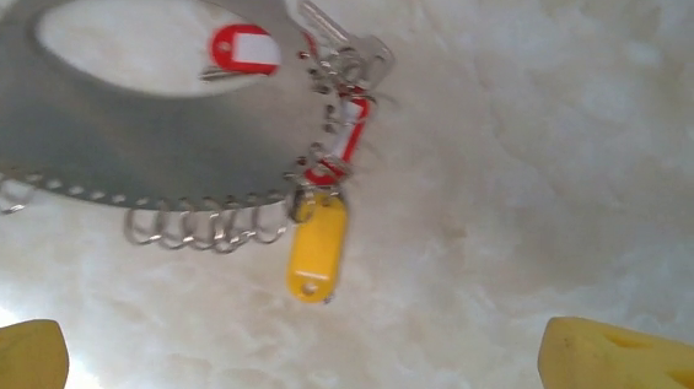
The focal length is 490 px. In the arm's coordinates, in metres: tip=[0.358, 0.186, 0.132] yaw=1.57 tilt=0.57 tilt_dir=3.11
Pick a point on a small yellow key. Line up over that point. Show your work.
Small yellow key: pixel (316, 244)
Where the gripper would land: (295, 274)
Gap right in the image ≈ 0.009 m
Gap up in the image ≈ 0.012 m
Image right, in the arm's axes = (cos(yaw), sin(yaw)) = (cos(1.57), sin(1.57)) = (0.001, 1.000)
Image up, in the arm's axes = (-sin(yaw), cos(yaw)) = (-1.000, 0.001)
Move = gap right × image right + gap up × image up = 0.009 × (0.001, 1.000) + 0.012 × (-1.000, 0.001) = (-0.012, 0.009) m
Goal = tip + move = (0.358, 0.186) + (-0.012, 0.009) = (0.346, 0.195) m
Distance to move = √((-0.012)² + 0.009²) = 0.015 m
Lined up before the move (within 0.02 m)? 0.015 < 0.02, so yes
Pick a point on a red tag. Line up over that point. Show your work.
Red tag: pixel (246, 52)
Where the gripper would land: (295, 274)
Gap right in the image ≈ -0.023 m
Gap up in the image ≈ 0.101 m
Image right, in the arm's axes = (cos(yaw), sin(yaw)) = (cos(1.57), sin(1.57)) = (0.001, 1.000)
Image up, in the arm's axes = (-sin(yaw), cos(yaw)) = (-1.000, 0.001)
Move = gap right × image right + gap up × image up = -0.023 × (0.001, 1.000) + 0.101 × (-1.000, 0.001) = (-0.101, -0.023) m
Goal = tip + move = (0.358, 0.186) + (-0.101, -0.023) = (0.257, 0.163) m
Distance to move = √((-0.101)² + (-0.023)²) = 0.104 m
Lined up before the move (within 0.02 m)? 0.104 ≥ 0.02, so no
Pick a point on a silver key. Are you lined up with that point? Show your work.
Silver key: pixel (344, 46)
Where the gripper would land: (295, 274)
Gap right in the image ≈ 0.023 m
Gap up in the image ≈ 0.105 m
Image right, in the arm's axes = (cos(yaw), sin(yaw)) = (cos(1.57), sin(1.57)) = (0.001, 1.000)
Image up, in the arm's axes = (-sin(yaw), cos(yaw)) = (-1.000, 0.001)
Move = gap right × image right + gap up × image up = 0.023 × (0.001, 1.000) + 0.105 × (-1.000, 0.001) = (-0.105, 0.023) m
Goal = tip + move = (0.358, 0.186) + (-0.105, 0.023) = (0.253, 0.209) m
Distance to move = √((-0.105)² + 0.023²) = 0.107 m
Lined up (within 0.02 m)? 0.107 ≥ 0.02, so no
